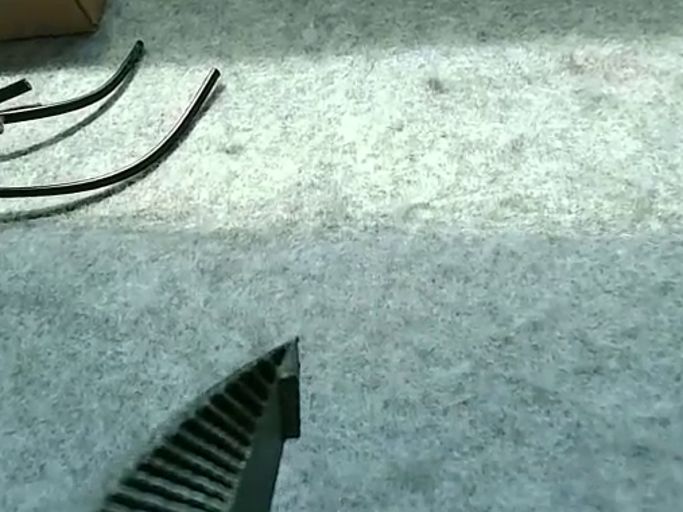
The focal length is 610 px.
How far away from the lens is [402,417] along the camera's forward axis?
0.592 ft

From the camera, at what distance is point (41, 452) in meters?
0.19

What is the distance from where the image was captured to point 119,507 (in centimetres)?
8.3

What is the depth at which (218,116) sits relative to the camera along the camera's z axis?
0.25 meters

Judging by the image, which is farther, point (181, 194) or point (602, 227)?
point (181, 194)

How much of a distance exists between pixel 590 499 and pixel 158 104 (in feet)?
0.71

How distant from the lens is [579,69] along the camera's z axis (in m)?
0.23

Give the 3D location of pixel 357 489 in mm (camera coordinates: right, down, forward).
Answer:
(5, 67, 173)

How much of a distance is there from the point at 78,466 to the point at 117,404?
0.070 ft

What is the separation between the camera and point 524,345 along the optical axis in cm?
18.5

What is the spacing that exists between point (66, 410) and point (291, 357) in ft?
0.37

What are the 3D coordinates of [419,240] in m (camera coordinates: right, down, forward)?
(0.027, -0.005, 0.208)

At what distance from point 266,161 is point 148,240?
0.175ft

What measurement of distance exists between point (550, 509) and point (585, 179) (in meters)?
0.11

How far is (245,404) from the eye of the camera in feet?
0.36

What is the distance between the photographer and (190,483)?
8.8 cm

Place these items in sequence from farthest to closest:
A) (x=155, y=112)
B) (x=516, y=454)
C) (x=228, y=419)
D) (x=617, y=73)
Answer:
(x=155, y=112), (x=617, y=73), (x=516, y=454), (x=228, y=419)

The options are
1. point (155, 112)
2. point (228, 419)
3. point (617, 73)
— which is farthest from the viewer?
point (155, 112)

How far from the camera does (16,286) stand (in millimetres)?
224

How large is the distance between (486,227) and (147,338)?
0.12 metres

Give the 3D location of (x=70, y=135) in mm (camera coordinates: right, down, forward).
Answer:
(-114, -51, 257)

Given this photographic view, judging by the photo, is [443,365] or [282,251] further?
[282,251]

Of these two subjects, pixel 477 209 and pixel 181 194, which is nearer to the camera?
pixel 477 209
